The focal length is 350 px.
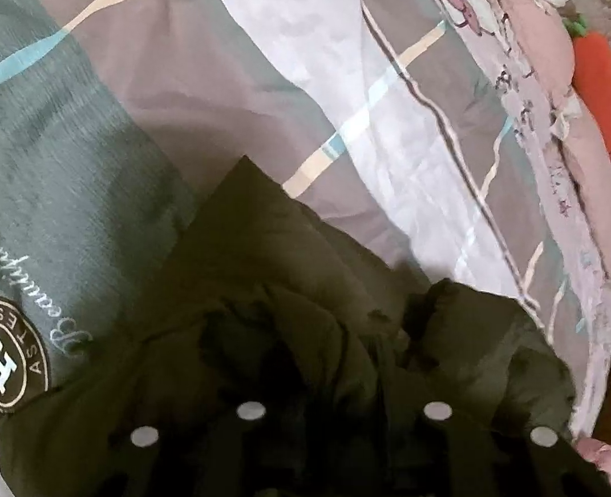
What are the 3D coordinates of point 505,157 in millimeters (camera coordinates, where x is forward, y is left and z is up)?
(469, -306, 145)

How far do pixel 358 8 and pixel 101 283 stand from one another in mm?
348

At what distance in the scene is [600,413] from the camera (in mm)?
970

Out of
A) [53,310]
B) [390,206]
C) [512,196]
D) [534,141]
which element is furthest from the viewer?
[534,141]

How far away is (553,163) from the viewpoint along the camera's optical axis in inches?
25.12

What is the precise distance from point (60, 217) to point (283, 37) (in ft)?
0.718

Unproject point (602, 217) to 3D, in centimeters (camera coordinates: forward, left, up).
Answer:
(80.1, -91.7, 10.3)

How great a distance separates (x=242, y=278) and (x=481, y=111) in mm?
452

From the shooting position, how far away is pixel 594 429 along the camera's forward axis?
0.937 m

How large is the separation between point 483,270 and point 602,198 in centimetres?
78.4

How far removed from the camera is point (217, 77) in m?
0.224

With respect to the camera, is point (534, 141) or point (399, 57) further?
point (534, 141)

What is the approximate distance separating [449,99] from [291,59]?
23.1 cm

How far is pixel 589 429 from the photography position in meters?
0.850

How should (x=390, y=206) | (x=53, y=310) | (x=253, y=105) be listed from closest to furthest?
(x=53, y=310)
(x=253, y=105)
(x=390, y=206)

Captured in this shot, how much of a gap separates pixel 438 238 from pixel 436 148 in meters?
0.101

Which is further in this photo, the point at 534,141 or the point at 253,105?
the point at 534,141

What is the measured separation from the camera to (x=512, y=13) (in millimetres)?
590

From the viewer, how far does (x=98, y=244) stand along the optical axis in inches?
6.36

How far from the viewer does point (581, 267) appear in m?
0.717

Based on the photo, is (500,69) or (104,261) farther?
(500,69)

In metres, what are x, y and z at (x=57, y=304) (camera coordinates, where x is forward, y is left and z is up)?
(0.149, 0.131, -0.028)

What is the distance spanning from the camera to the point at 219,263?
0.155 m
